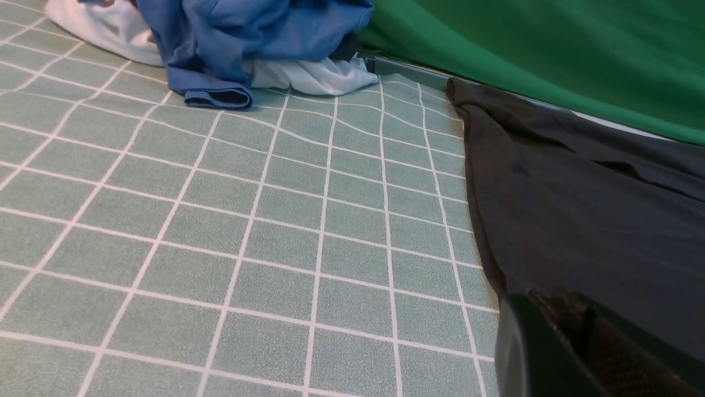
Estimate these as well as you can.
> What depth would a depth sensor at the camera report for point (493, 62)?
64.2 cm
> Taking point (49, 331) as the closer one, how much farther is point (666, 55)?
40.0 cm
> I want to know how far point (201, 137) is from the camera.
40.8 cm
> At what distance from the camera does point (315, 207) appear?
37.2 cm
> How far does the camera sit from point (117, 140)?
37.7 cm
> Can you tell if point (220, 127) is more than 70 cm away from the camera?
nope
